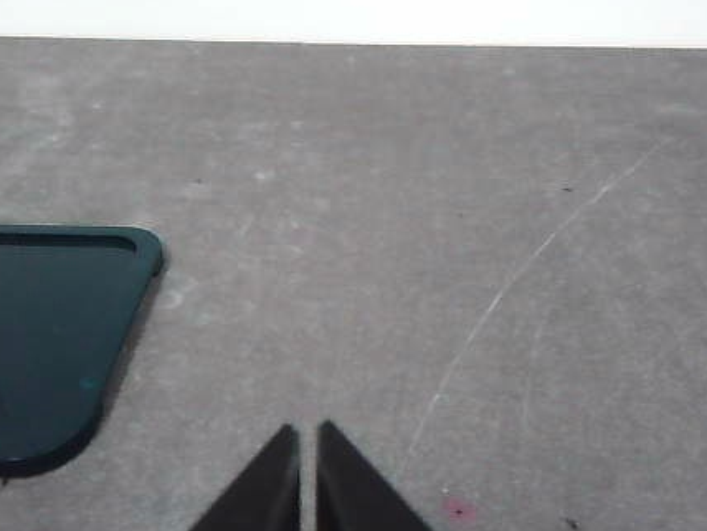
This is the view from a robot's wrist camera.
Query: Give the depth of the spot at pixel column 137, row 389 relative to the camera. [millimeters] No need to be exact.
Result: Approx. 298 millimeters.
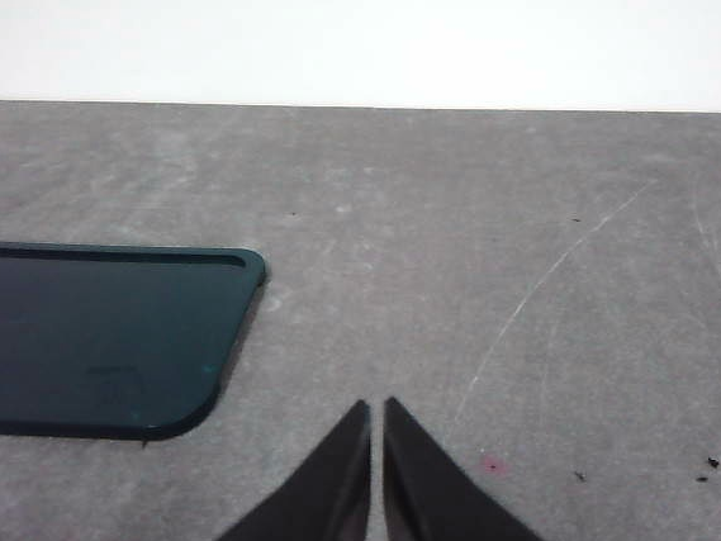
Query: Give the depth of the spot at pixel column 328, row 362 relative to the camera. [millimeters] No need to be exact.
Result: Approx. 311 millimeters.
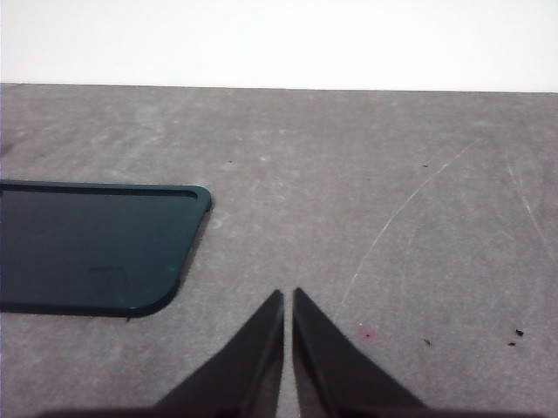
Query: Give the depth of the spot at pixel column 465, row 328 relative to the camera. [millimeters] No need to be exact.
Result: Approx. 259 millimeters.
